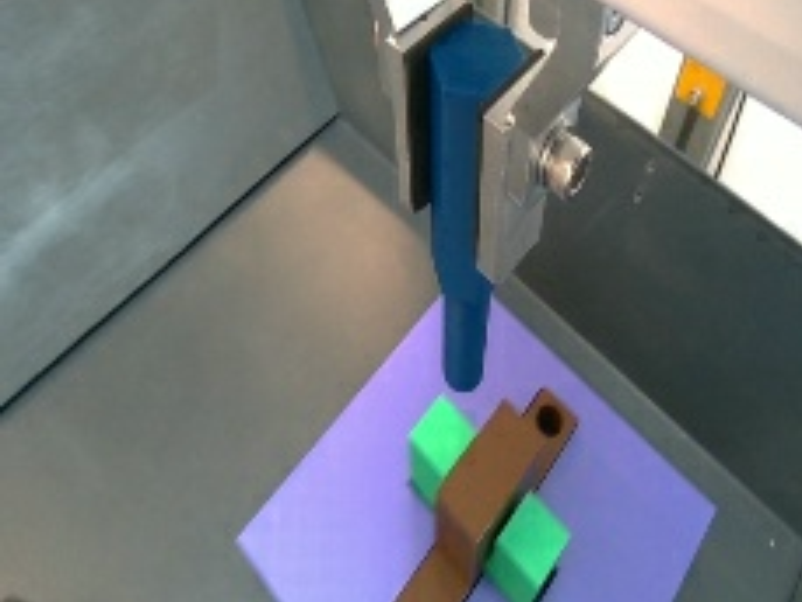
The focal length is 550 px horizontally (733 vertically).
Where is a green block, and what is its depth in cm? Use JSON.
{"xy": [439, 446], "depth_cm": 32.9}
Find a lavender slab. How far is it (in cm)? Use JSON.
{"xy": [355, 509], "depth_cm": 36.8}
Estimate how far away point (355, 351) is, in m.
0.48
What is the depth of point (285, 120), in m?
0.57
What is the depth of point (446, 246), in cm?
14.9
